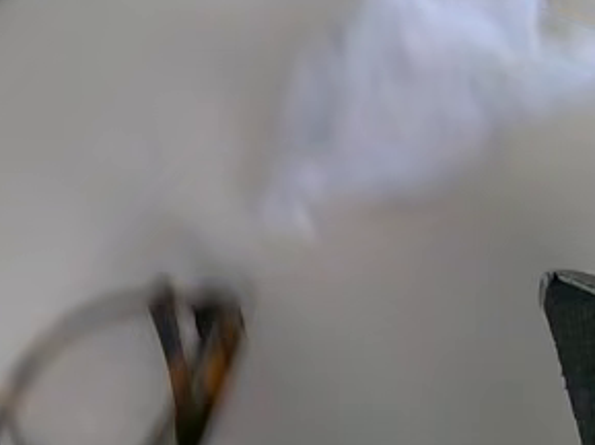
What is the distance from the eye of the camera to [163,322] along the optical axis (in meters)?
0.185

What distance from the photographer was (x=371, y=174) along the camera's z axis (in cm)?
18.8

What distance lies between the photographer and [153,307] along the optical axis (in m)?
0.186

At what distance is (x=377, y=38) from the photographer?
0.184 meters

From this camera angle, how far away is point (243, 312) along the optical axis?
185 mm

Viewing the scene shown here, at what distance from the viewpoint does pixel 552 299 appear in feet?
0.342

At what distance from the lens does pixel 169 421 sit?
6.93 inches

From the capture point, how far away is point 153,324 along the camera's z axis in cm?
18.4
